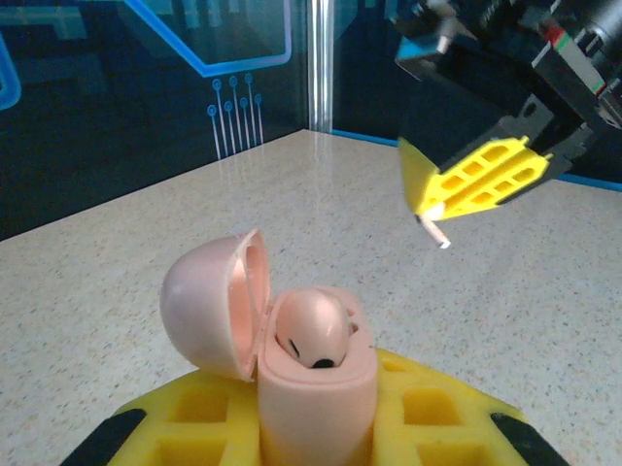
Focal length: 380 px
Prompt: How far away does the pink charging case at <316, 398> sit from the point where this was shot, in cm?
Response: Maybe 5.5 cm.

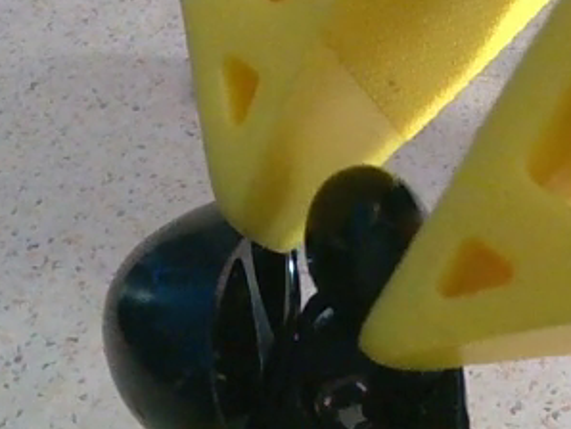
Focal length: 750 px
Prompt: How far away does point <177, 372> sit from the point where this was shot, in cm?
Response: Maybe 6.7 cm.

